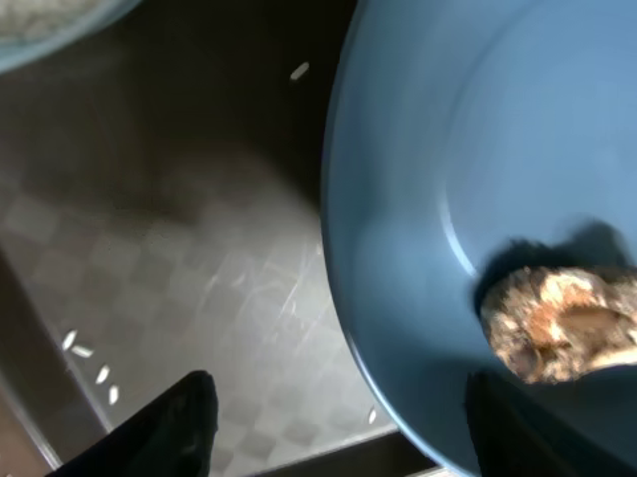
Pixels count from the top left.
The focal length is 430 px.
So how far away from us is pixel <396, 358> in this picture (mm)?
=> 118 mm.
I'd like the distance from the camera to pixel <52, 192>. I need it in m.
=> 0.131 m.
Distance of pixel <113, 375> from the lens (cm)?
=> 15.2 cm.
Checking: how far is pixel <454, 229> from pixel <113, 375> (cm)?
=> 12.7 cm.
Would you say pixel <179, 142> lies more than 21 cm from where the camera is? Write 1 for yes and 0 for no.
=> 0
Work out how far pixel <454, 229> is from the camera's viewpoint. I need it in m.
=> 0.141 m.
